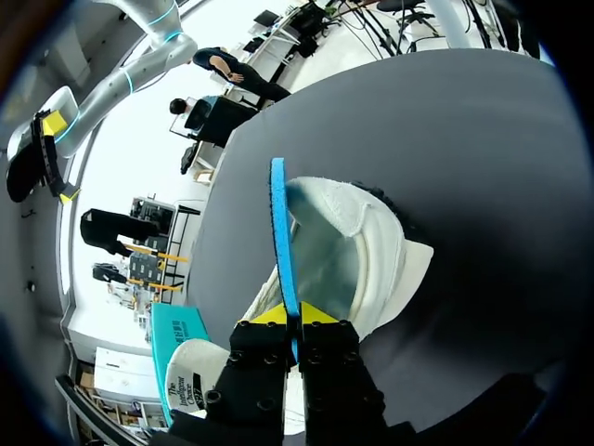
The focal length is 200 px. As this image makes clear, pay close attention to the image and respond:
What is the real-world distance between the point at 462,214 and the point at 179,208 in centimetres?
271.2

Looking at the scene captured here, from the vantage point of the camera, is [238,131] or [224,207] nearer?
[224,207]

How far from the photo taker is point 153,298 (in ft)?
7.215

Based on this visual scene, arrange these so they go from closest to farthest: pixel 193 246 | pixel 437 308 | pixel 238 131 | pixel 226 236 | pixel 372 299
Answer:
1. pixel 372 299
2. pixel 437 308
3. pixel 226 236
4. pixel 238 131
5. pixel 193 246

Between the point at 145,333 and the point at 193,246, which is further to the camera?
the point at 145,333

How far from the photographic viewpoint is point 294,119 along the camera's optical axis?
36.6 centimetres

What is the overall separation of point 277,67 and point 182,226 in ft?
11.305

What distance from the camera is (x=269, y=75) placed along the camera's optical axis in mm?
2890

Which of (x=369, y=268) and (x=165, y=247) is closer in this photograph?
(x=369, y=268)

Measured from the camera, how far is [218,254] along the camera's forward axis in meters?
0.485

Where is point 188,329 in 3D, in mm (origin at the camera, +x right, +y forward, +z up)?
(-292, 429, -279)

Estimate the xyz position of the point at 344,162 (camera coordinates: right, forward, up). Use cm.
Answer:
(6.3, 23.4, 8.4)

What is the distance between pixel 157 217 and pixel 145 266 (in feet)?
2.300

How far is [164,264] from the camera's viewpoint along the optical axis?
7.021 feet

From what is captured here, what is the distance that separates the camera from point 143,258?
2.033 meters

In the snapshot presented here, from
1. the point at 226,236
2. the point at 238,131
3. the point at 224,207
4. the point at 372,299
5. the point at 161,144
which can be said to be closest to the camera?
the point at 372,299

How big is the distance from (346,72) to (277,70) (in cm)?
387.1

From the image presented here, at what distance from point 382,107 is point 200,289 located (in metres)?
0.658

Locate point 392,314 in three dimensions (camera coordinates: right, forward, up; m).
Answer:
(0.073, 0.124, -0.065)

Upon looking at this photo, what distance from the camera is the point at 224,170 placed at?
2.175 feet

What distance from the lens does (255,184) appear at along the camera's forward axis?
412mm

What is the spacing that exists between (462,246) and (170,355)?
0.529 meters

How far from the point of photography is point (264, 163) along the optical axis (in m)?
0.412
